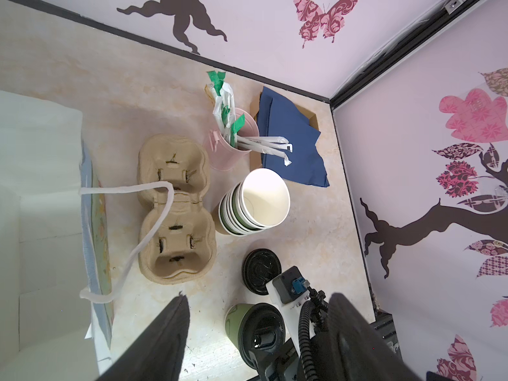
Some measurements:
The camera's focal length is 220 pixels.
Compute the distance along the gripper's forward axis from the finger tips to the black lid seen at (261, 264). Round it. Say it as you would aloud. twelve inches
Is the target, the black lid seen at (261, 264), left or right of where the fingers are? right
